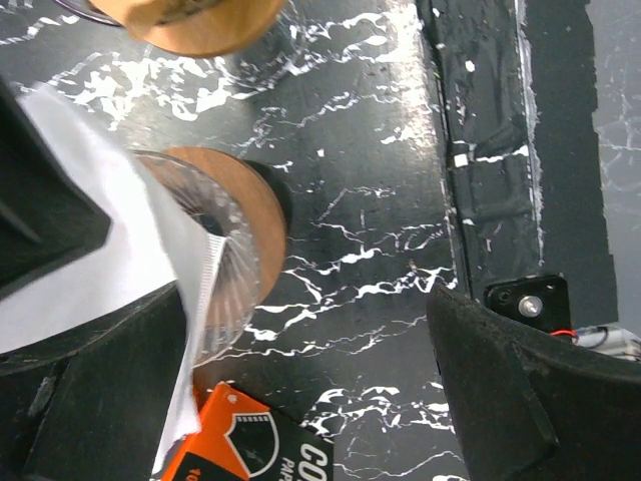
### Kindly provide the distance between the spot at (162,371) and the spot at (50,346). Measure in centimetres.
Just about 4.1 cm.

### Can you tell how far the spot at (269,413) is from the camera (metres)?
0.383 m or so.

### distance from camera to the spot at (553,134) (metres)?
About 0.323 m from the camera.

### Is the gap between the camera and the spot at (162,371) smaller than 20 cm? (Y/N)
Y

